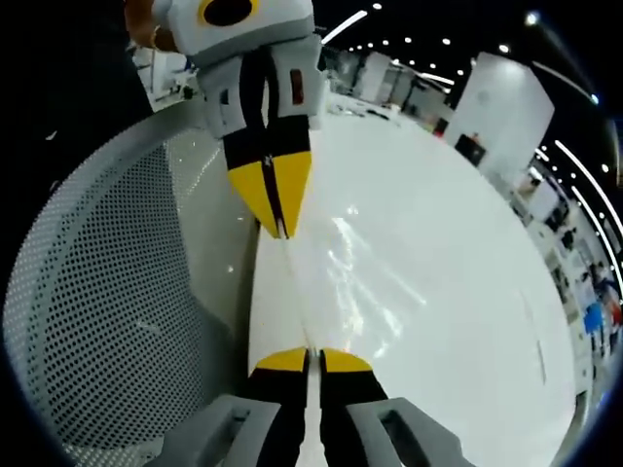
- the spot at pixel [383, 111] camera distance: 43.3 inches.
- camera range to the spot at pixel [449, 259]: 11.4 inches.
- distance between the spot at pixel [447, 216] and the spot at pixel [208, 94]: 18.2 inches.
